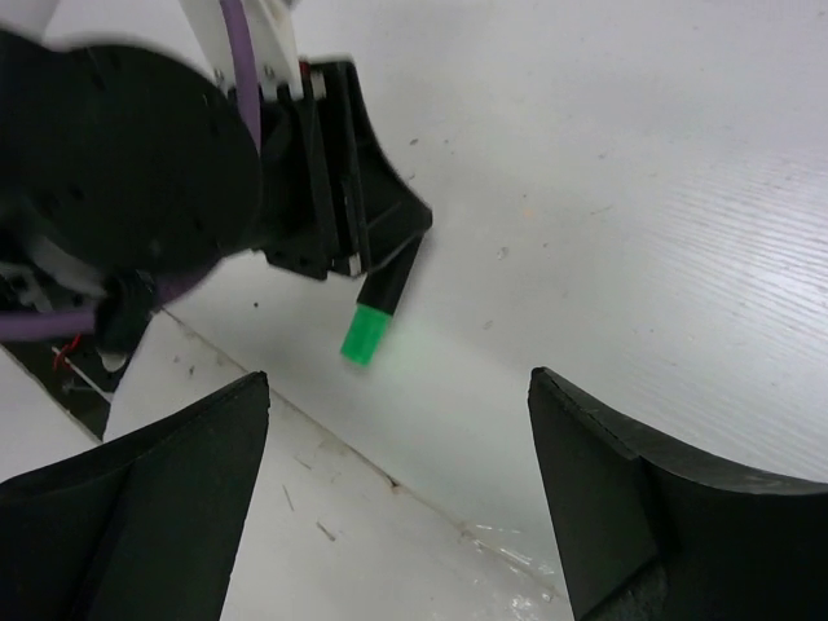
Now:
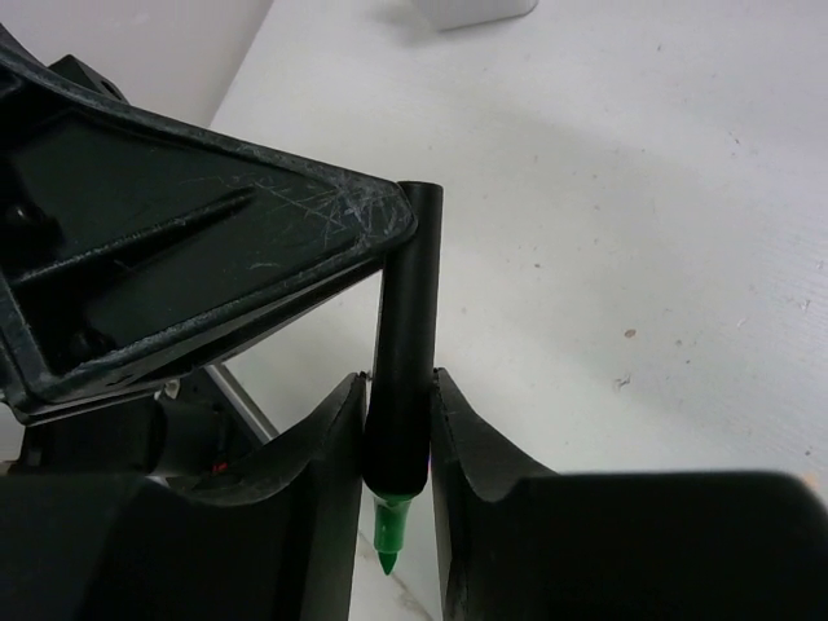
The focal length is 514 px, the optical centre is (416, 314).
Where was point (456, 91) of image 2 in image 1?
out of view
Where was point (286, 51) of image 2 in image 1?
out of view
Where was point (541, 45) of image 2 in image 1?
out of view
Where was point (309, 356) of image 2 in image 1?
hidden
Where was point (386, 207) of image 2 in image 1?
moved
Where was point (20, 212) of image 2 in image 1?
moved
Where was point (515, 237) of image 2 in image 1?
hidden
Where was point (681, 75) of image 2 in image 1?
out of view
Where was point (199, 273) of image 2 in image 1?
moved
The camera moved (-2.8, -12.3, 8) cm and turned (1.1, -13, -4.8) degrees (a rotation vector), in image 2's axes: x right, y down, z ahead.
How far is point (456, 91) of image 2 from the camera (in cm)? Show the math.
Same point in image 1: out of view, so can't triangulate
Depth by eye ≈ 38.5 cm
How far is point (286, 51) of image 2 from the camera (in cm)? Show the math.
Same point in image 1: out of view, so can't triangulate
Depth by eye ≈ 53.6 cm
